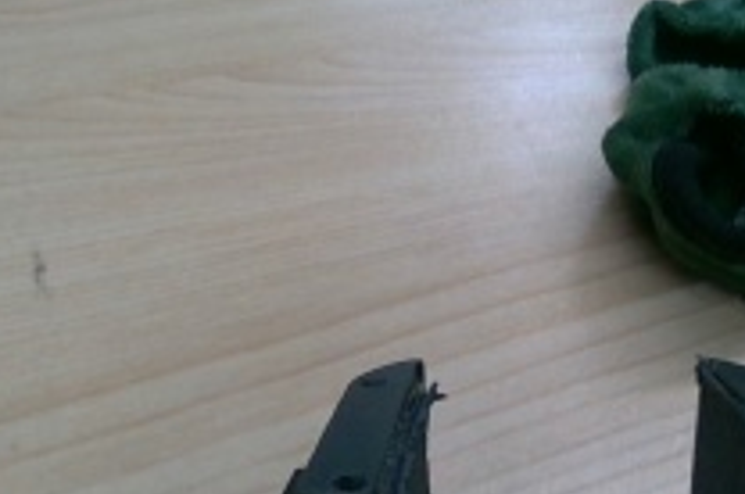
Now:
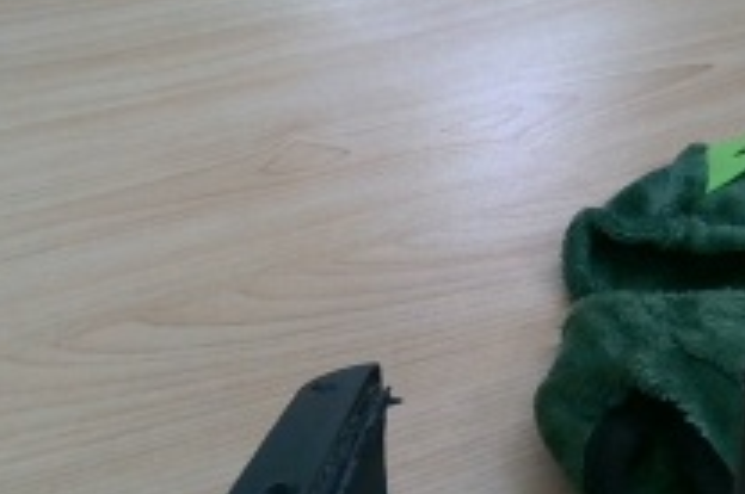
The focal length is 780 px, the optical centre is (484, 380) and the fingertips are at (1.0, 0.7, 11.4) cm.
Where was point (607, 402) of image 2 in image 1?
[674, 131]
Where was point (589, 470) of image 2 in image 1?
[658, 189]
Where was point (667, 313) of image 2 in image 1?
[730, 82]
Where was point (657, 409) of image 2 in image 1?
[724, 125]
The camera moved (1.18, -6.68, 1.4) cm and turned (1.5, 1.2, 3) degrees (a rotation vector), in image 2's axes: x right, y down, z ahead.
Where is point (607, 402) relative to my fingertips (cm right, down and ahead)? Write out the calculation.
Same point in image 1: (674, 131)
Lens distortion: small
Without the rotation = (674, 131) rotated by (-1.5, -1.2, -3) degrees = (643, 145)
Disparity in y = 145 - 402 = -257 px
Pixels from centre = 145 - 380 = -235 px
Depth = (focal length * move down - pixels from centre * move ahead) / disparity = (780 * (-6.68) - (-235) * 1.4) / (-257) = (-5210.4 - (-329)) / (-257) = -4881.4 / (-257) = 19.0 cm
Right of the camera = (x - centre x) * depth / focal length = (607 - 484) * 19.0 / 780 = 3.0 cm
Down from the camera = (y - centre y) * depth / focal length = (402 - 380) * 19.0 / 780 = 0.5 cm
From the fingertips = (right, down, depth) - fingertips = (3.0, 0.5, 19.0) - (1.0, 0.7, 11.4) = (2.0, -0.2, 7.6) cm
Between the fingers? no
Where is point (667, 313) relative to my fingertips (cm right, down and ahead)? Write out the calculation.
Same point in image 1: (730, 82)
Lens distortion: small
Without the rotation = (730, 82) rotated by (-1.5, -1.2, -3) degrees = (695, 95)
Disparity in y = 95 - 313 = -218 px
Pixels from centre = 95 - 380 = -285 px
Depth = (focal length * move down - pixels from centre * move ahead) / disparity = (780 * (-6.68) - (-285) * 1.4) / (-218) = (-5210.4 - (-399)) / (-218) = -4811.4 / (-218) = 22.1 cm
Right of the camera = (x - centre x) * depth / focal length = (667 - 484) * 22.1 / 780 = 5.2 cm
Down from the camera = (y - centre y) * depth / focal length = (313 - 380) * 22.1 / 780 = -1.9 cm
From the fingertips = (right, down, depth) - fingertips = (5.2, -1.9, 22.1) - (1.0, 0.7, 11.4) = (4.2, -2.6, 10.7) cm
Between the fingers? no
